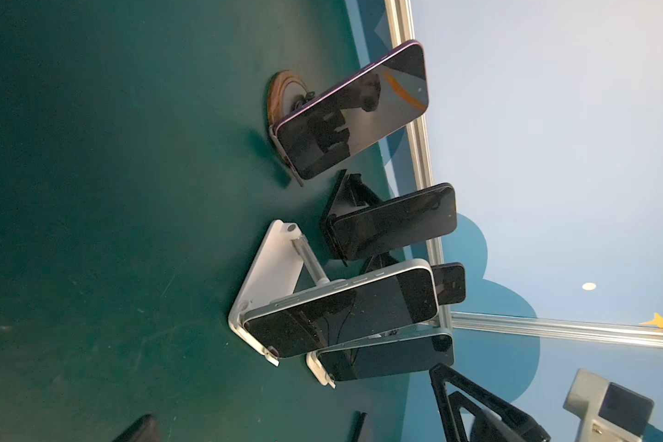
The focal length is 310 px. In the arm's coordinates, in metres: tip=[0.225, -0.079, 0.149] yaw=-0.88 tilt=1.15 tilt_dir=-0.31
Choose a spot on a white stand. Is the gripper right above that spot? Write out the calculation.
White stand: pixel (283, 256)
Where the gripper would land: (84, 348)
Gap right in the image: about 0.158 m
Gap up in the image: about 0.042 m
Image right, in the arm's axes = (cos(yaw), sin(yaw)) = (cos(-0.88), sin(-0.88)) = (0.637, -0.771)
Image up, in the arm's axes = (-sin(yaw), cos(yaw)) = (0.771, 0.637)
Move = gap right * image right + gap up * image up = 0.158 * (0.637, -0.771) + 0.042 * (0.771, 0.637) = (0.133, -0.095) m
New position = tip + move = (0.225, -0.079) + (0.133, -0.095) = (0.358, -0.174) m
Distance to move = sqrt(0.133^2 + (-0.095)^2) = 0.163 m
Lined up (within 0.02 m)? 0.163 >= 0.02, so no
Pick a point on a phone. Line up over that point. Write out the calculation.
Phone: pixel (381, 98)
Where the gripper would land: (84, 348)
Gap right in the image: about 0.176 m
Gap up in the image: about 0.171 m
Image right, in the arm's axes = (cos(yaw), sin(yaw)) = (cos(-0.88), sin(-0.88)) = (0.637, -0.771)
Image up, in the arm's axes = (-sin(yaw), cos(yaw)) = (0.771, 0.637)
Move = gap right * image right + gap up * image up = 0.176 * (0.637, -0.771) + 0.171 * (0.771, 0.637) = (0.244, -0.027) m
New position = tip + move = (0.225, -0.079) + (0.244, -0.027) = (0.469, -0.106) m
Distance to move = sqrt(0.244^2 + (-0.027)^2) = 0.245 m
Lined up already (within 0.02 m)? 0.245 >= 0.02, so no
